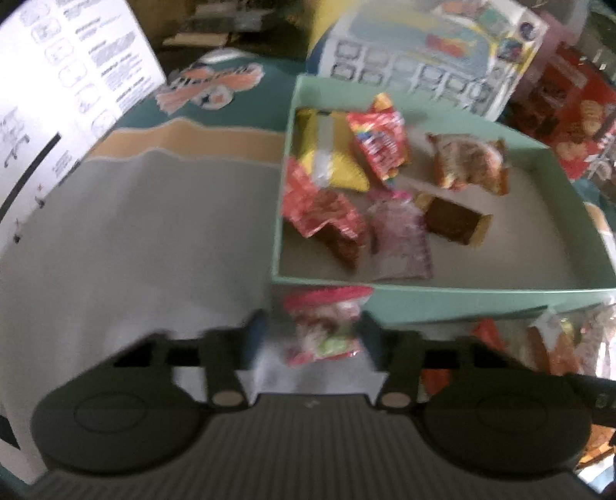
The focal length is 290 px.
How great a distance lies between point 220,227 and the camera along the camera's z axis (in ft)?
0.71

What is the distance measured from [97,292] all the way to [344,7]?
1.354 feet

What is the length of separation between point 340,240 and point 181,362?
146mm

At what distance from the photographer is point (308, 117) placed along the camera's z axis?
0.935 feet

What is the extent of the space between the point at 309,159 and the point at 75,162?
11.19 inches

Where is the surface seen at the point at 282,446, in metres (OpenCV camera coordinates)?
(-0.006, 0.039, 0.046)

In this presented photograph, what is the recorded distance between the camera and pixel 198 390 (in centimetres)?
14.9

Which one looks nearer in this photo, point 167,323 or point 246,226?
point 167,323

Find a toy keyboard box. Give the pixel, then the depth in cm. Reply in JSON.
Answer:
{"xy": [423, 57], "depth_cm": 31.4}

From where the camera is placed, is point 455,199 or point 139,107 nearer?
point 455,199

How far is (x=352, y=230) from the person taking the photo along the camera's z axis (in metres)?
0.19

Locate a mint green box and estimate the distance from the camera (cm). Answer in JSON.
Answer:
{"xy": [442, 302], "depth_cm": 15.8}

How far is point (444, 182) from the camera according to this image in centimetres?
26.0

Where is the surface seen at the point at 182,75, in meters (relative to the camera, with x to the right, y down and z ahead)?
(-0.208, -0.279, 0.368)

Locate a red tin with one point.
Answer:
(569, 115)

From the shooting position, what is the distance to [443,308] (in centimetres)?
16.7

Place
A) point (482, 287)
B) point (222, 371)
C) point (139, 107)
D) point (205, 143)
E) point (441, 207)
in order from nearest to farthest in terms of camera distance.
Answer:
point (222, 371), point (482, 287), point (441, 207), point (205, 143), point (139, 107)

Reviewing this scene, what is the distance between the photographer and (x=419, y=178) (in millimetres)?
280

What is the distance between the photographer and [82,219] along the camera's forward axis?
0.20 m

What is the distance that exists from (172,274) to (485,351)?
194 mm
